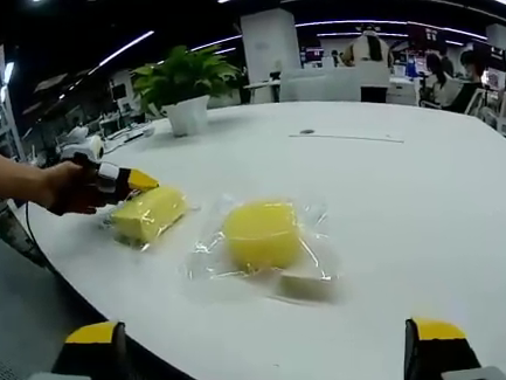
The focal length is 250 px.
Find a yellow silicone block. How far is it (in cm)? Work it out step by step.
Position in the image: (260, 230)
Edge pixels: (227, 241), (298, 231)
Size in pixels = √((298 - 227)² + (241 - 231)²) = 72 px
Physical size ≈ 6.8 cm
Depth = focal length · physical size / size in pixels = 250 · 6.8 / 72 = 23.6 cm
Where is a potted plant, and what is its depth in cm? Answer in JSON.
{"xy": [179, 84], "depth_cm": 66.7}
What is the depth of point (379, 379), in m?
0.131
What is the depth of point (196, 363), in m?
0.163
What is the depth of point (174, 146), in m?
0.710
